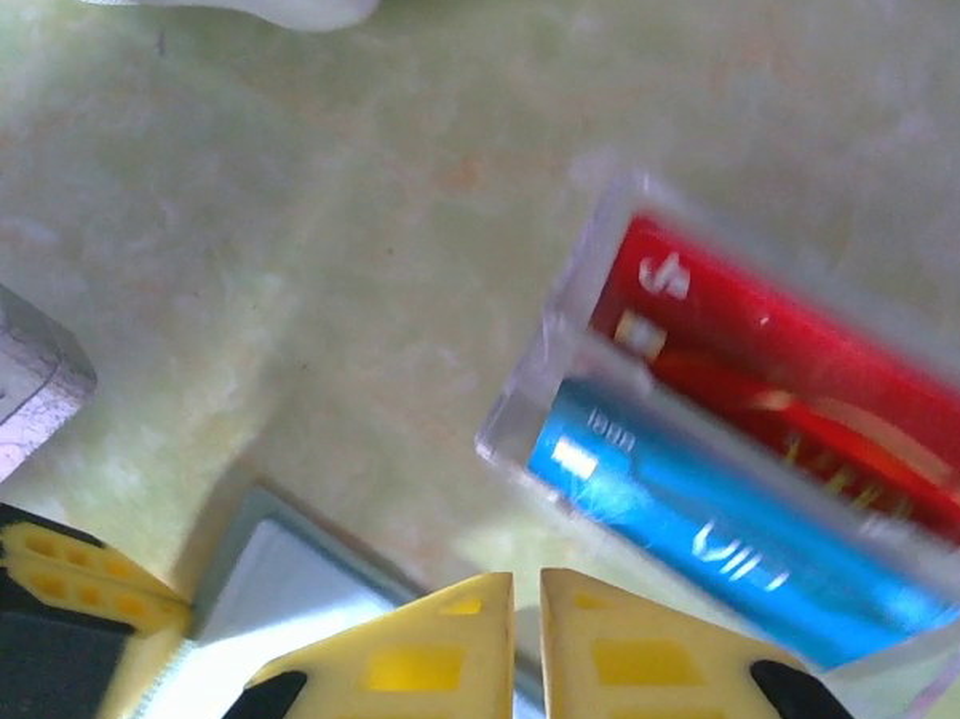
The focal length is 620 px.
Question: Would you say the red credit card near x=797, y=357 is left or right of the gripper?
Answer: Right.

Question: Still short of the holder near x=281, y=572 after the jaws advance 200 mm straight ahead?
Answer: No.

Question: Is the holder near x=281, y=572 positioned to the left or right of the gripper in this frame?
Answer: Left.

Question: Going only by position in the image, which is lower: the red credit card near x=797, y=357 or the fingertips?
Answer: The fingertips.

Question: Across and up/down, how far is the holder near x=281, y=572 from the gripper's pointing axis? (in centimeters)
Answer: Left by 7.8 cm and down by 7.6 cm.

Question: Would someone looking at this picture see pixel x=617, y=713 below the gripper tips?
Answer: Yes.

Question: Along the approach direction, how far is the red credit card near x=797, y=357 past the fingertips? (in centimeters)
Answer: 3.9 cm.

